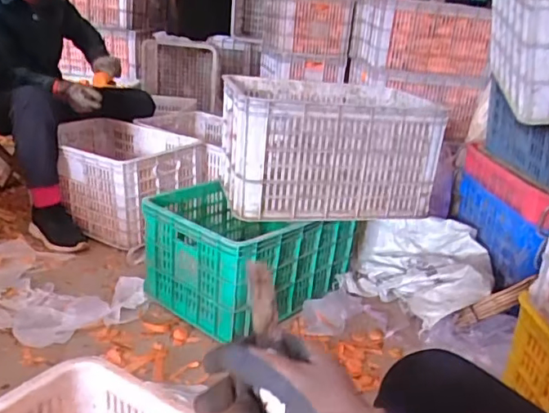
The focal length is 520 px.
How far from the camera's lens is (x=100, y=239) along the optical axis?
5.182 feet

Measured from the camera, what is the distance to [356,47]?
2.28 m

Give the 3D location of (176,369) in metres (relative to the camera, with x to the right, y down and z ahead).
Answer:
(-0.202, 0.339, 1.092)

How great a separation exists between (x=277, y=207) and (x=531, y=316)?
57.7cm

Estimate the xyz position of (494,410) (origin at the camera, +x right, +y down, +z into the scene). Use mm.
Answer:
(213, 197, 488)

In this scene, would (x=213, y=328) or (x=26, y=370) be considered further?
(x=213, y=328)

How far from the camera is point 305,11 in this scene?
2.35m

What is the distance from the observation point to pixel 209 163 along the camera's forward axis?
1.72 m

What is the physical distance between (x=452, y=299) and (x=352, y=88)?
64.3 cm

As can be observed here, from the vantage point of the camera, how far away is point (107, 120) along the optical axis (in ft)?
6.22

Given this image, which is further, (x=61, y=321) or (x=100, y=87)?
(x=100, y=87)

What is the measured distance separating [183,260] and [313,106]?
0.46 metres

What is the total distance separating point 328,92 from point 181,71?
1477 millimetres

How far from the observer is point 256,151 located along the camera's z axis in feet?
3.75

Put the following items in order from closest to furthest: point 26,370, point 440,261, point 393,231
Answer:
1. point 26,370
2. point 440,261
3. point 393,231

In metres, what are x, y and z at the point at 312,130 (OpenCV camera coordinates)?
(0.086, -0.170, 1.159)

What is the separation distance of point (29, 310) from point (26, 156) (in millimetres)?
487

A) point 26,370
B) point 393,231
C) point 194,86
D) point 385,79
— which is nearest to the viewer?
point 26,370

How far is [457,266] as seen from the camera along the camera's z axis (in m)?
1.31

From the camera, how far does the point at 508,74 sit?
3.947ft

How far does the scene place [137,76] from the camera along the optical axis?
276.1cm

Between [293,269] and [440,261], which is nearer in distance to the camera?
[293,269]

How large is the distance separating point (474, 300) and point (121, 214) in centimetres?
99.4
